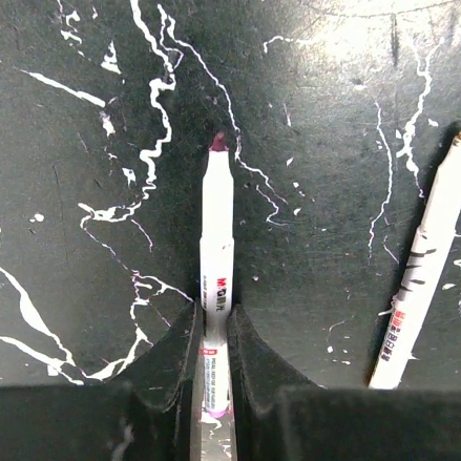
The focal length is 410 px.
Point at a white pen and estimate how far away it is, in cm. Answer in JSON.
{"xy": [435, 233], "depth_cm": 11.6}
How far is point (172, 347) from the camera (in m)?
0.096
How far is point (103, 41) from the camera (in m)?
0.089
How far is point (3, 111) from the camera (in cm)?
9.9
